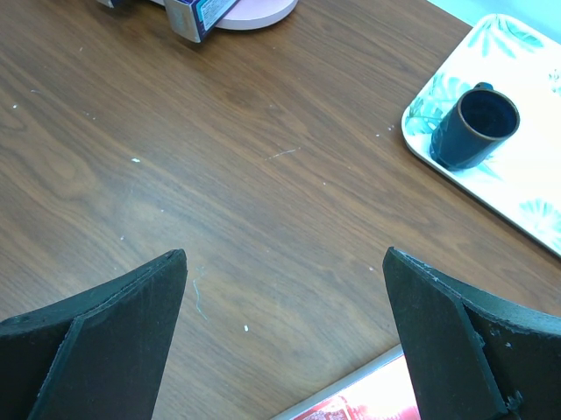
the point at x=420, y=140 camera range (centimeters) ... 42
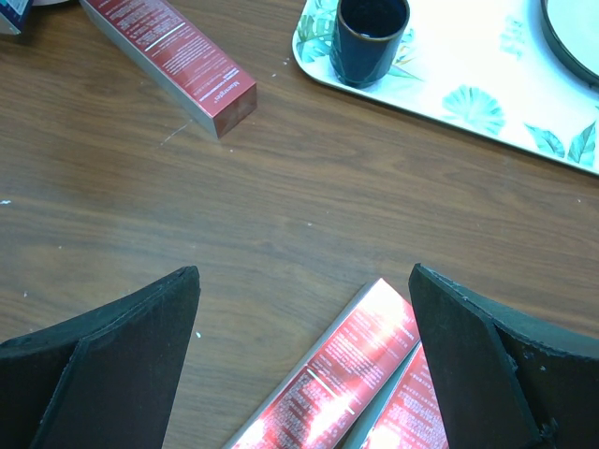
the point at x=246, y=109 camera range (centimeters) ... 36
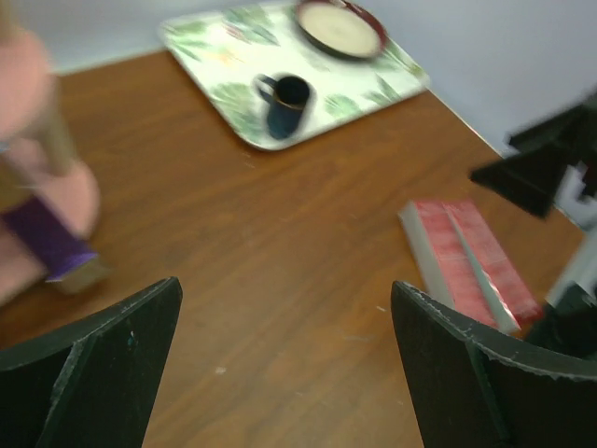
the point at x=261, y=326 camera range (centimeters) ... 42
